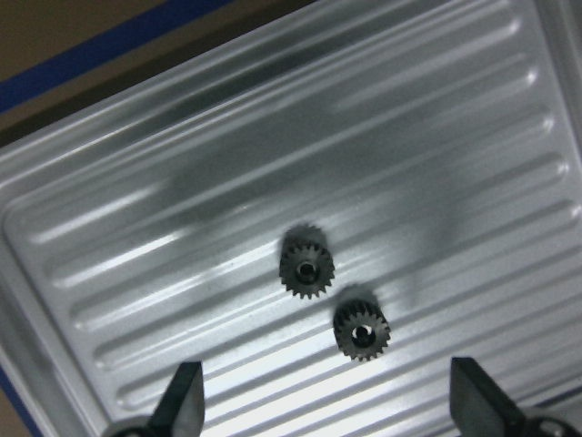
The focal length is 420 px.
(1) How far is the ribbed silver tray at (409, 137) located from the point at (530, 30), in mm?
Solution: 60 mm
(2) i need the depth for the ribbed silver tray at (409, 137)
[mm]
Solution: 165 mm
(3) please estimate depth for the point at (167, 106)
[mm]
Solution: 160 mm
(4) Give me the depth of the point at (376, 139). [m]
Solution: 0.164 m
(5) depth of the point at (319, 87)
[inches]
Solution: 6.3 in
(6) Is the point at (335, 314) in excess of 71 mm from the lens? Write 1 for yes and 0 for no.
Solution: 1
